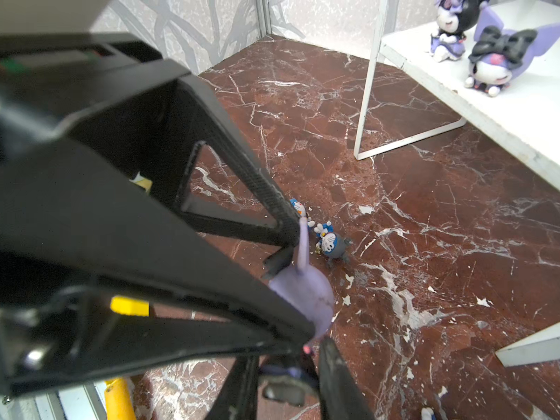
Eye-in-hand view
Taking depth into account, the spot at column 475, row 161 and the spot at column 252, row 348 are 42.9 cm apart.
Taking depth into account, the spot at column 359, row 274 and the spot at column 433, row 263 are 8.9 cm apart.
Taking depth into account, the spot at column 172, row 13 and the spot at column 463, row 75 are 65.4 cm apart.
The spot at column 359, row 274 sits 27.9 cm from the camera.
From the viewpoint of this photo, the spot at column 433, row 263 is 27.6 cm away.
